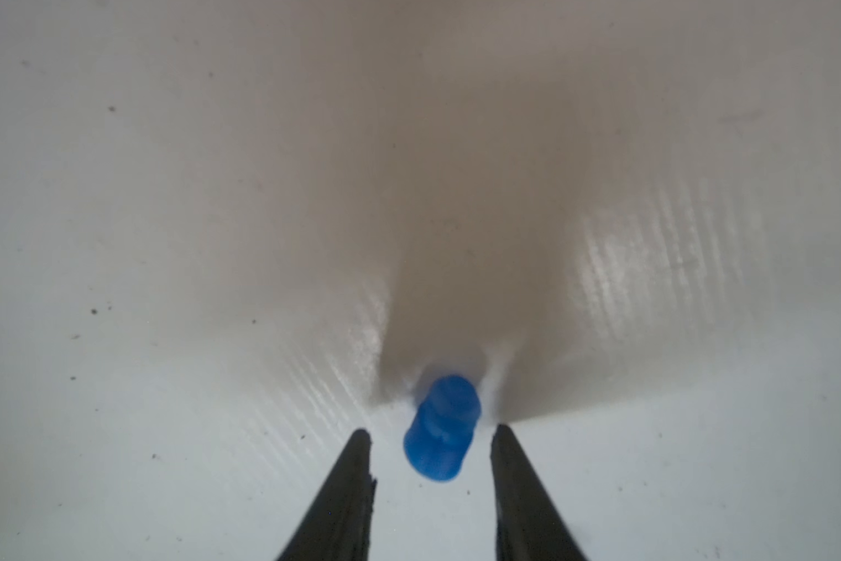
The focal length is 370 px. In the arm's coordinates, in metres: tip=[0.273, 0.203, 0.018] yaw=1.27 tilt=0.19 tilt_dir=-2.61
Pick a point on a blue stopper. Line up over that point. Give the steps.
Blue stopper: at (445, 417)
Spot straight below the gripper: (425, 450)
Offset right in the picture ≈ 0.005 m
Offset up in the picture ≈ 0.009 m
Picture right, in the arm's axes = (cos(yaw), sin(yaw)) = (cos(1.27), sin(1.27)) = (0.296, 0.955)
Picture up, in the arm's axes = (-sin(yaw), cos(yaw)) = (-0.955, 0.296)
Move = offset right · picture right + offset up · picture up = 0.005 · (0.296, 0.955) + 0.009 · (-0.955, 0.296) = (-0.007, 0.007) m
New position = tip + move = (0.273, 0.203) + (-0.007, 0.007) = (0.266, 0.210) m
Length of the move = √((-0.007)² + 0.007²) = 0.010 m
Already lined up (within 0.02 m)? 0.010 < 0.02, so yes
